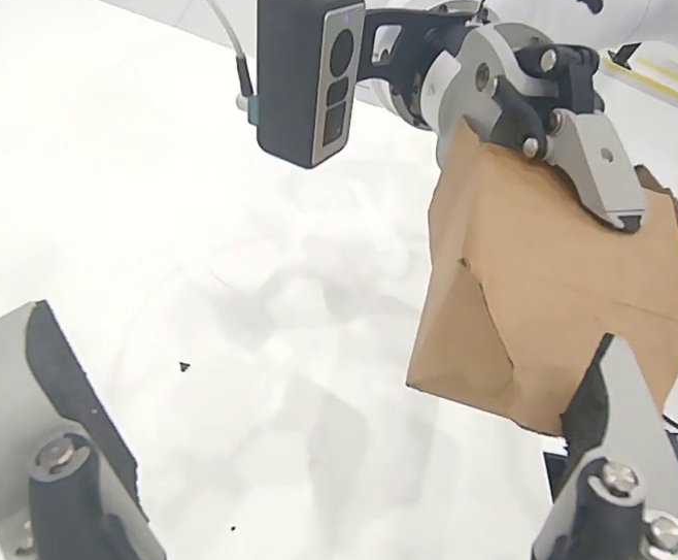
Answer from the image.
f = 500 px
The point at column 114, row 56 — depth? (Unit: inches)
Looks like 20.7 inches.
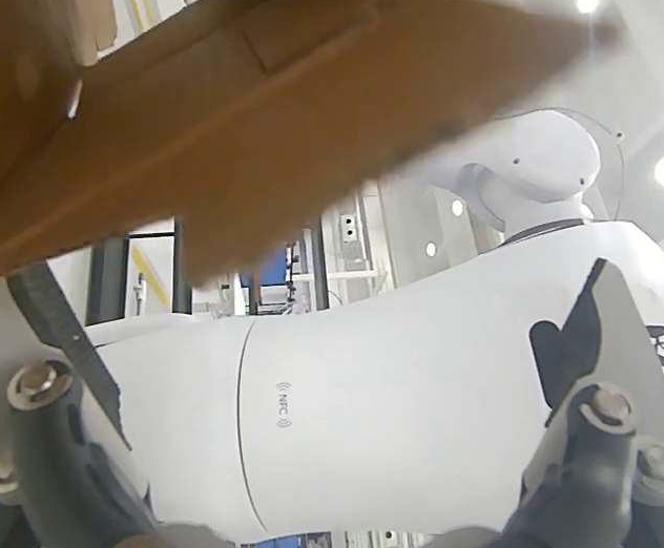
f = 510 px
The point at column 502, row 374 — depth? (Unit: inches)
Looks like 16.0 inches.
